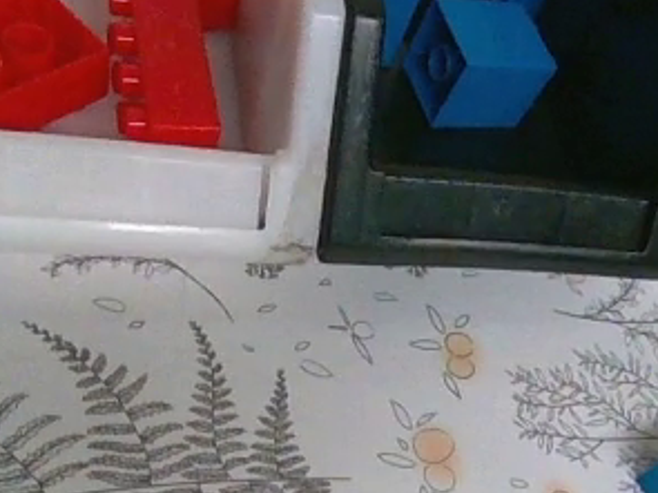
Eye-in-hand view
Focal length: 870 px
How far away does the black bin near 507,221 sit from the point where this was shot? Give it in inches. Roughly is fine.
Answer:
10 in
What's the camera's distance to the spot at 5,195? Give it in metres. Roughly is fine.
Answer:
0.22 m
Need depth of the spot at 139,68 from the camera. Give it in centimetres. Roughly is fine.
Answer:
26 cm
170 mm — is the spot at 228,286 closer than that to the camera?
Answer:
No
